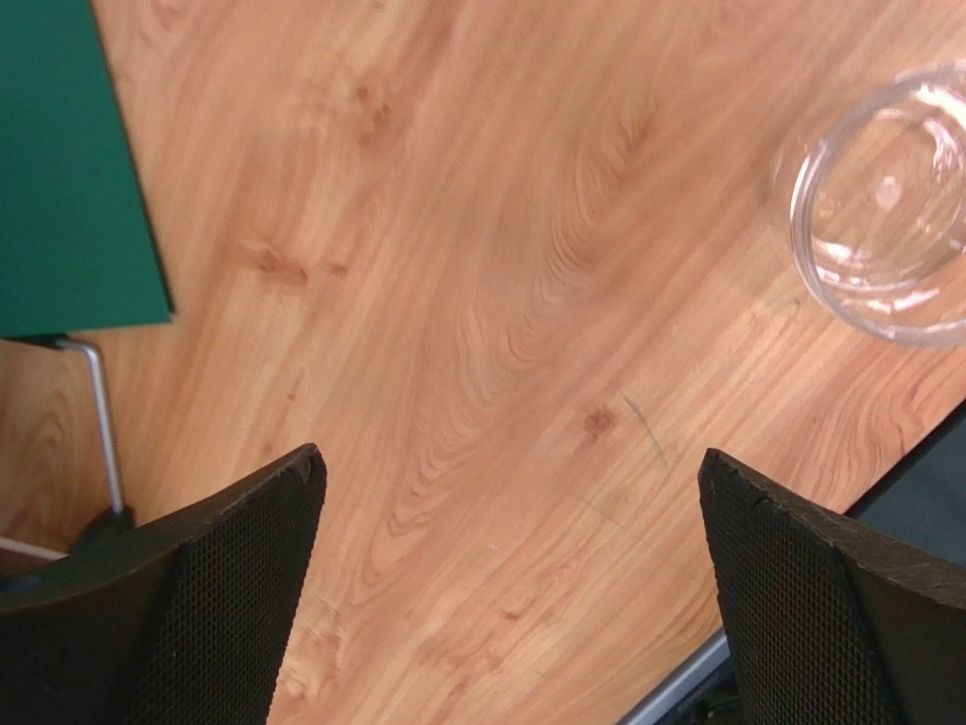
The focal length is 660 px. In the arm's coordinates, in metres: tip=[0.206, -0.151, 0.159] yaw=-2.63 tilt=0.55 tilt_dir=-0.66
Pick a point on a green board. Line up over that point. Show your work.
Green board: at (3, 225)
Where the gripper would land: (592, 291)
Gap right in the picture ≈ -0.283 m
Gap up in the picture ≈ 0.019 m
Picture right, in the arm's axes = (cos(yaw), sin(yaw)) = (cos(-2.63), sin(-2.63)) = (-0.872, -0.490)
Picture up, in the arm's axes = (-sin(yaw), cos(yaw)) = (0.490, -0.872)
Move = gap right × picture right + gap up × picture up = -0.283 × (-0.872, -0.490) + 0.019 × (0.490, -0.872) = (0.256, 0.122) m
Goal = tip + move = (0.206, -0.151) + (0.256, 0.122) = (0.462, -0.029) m
Length of the move = √(0.256² + 0.122²) = 0.284 m
Lined up before moving (within 0.02 m)? 0.284 ≥ 0.02, so no
